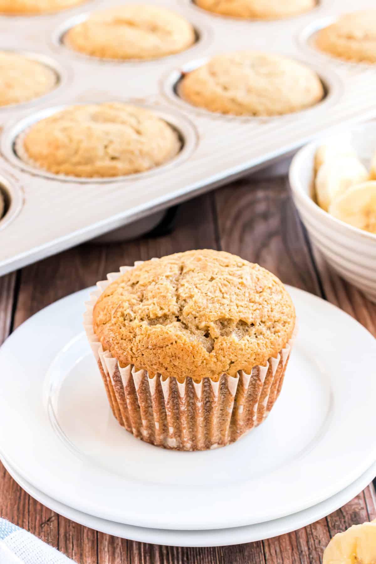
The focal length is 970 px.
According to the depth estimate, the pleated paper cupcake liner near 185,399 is 311 mm from the camera.
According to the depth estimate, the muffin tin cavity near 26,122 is 441 mm from the camera.
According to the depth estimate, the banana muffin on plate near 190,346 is 304 mm from the camera.
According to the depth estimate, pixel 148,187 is 400 mm from the camera.
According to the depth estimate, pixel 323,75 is 488 mm from the camera.
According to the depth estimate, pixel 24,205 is 388 mm from the camera.
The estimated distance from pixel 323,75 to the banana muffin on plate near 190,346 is 232 mm.
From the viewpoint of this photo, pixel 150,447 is 319 mm away.
